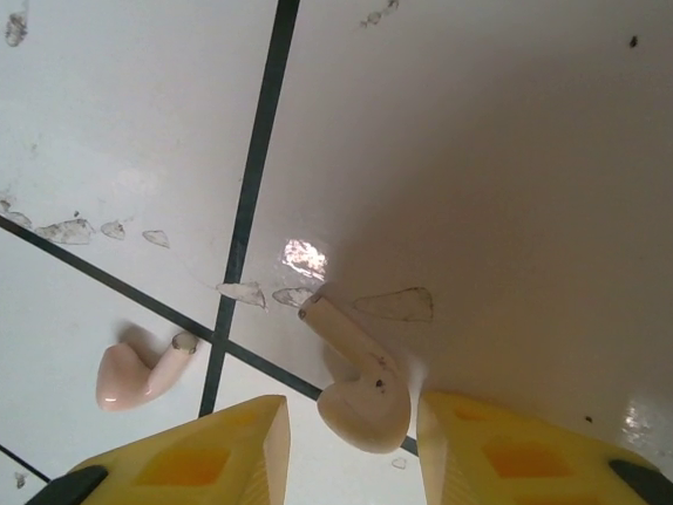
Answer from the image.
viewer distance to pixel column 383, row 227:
82 millimetres.
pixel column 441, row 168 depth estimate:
74 millimetres.
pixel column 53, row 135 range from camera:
106 millimetres.
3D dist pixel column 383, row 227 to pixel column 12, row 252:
108 millimetres.
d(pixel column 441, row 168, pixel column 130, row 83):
64 millimetres.
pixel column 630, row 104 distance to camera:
61 millimetres.
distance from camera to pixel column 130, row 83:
92 millimetres.
